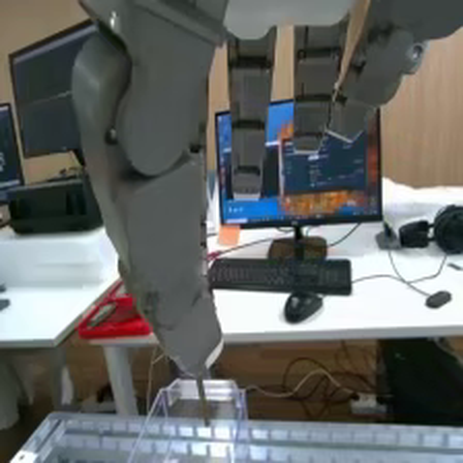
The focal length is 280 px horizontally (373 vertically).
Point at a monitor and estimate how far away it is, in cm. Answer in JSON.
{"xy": [340, 182], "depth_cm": 91.3}
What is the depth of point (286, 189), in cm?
96.9
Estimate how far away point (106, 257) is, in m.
1.037
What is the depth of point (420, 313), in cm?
62.6
